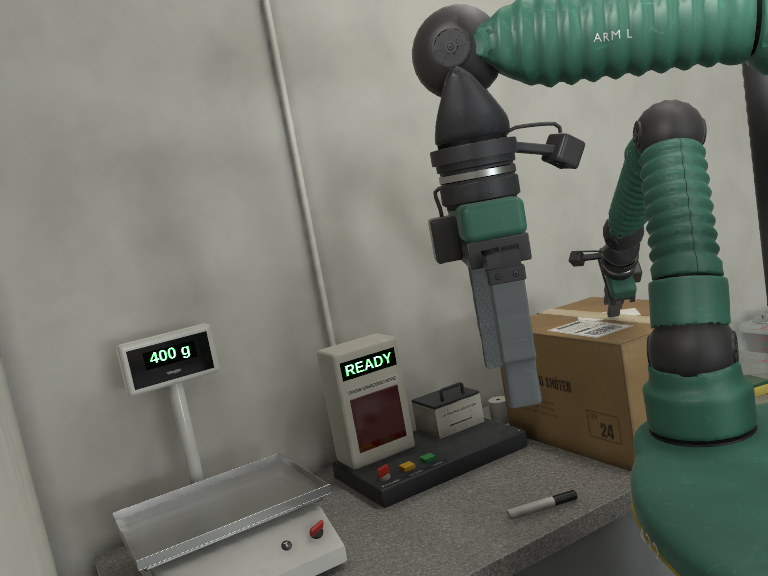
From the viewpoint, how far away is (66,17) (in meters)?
1.38

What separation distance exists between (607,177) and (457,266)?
603 millimetres

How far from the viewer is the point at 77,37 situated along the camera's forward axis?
54.93 inches

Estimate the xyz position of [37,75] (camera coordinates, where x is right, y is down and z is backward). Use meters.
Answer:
(-0.662, -0.406, -1.363)

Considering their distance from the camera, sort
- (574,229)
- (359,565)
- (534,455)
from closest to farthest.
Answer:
(359,565)
(534,455)
(574,229)

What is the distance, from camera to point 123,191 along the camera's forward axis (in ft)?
4.75

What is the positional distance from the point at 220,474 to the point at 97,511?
0.27 metres

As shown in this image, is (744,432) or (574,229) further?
(574,229)

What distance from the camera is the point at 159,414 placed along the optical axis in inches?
58.93

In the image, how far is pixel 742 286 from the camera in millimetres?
2456

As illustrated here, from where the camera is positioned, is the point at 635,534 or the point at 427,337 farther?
the point at 427,337

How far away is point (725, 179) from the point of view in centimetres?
239.1

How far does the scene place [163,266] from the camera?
149.1cm

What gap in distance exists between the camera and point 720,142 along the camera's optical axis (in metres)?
2.37

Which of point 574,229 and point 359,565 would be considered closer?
point 359,565

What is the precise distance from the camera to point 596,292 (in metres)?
2.11

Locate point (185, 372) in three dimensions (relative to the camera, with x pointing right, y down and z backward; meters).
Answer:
(-0.388, 0.165, -1.395)

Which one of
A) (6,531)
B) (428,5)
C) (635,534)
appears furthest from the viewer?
(428,5)

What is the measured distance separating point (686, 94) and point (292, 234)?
1432 millimetres

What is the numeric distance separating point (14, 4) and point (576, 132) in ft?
4.72

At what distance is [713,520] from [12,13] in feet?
4.65

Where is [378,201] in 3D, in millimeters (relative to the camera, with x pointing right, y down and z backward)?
(-13, -211, -1739)

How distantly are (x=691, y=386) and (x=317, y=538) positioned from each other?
670 mm
